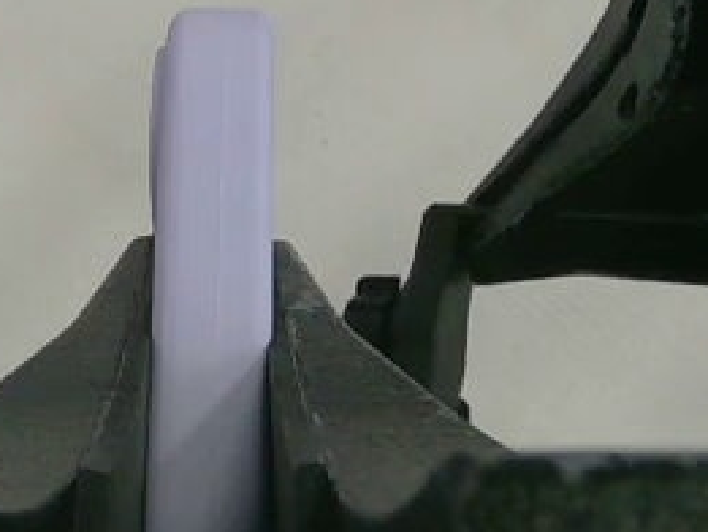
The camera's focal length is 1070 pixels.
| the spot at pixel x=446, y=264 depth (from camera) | 28.9cm |
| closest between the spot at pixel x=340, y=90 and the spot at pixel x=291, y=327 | The spot at pixel x=291, y=327 |
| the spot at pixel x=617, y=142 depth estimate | 25.0cm |
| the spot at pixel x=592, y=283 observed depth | 53.1cm |
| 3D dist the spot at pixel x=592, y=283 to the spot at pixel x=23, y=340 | 26.9cm |
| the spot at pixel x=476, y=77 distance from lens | 57.4cm |
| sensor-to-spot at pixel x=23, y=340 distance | 47.1cm |
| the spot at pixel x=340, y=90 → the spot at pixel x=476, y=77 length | 7.5cm |
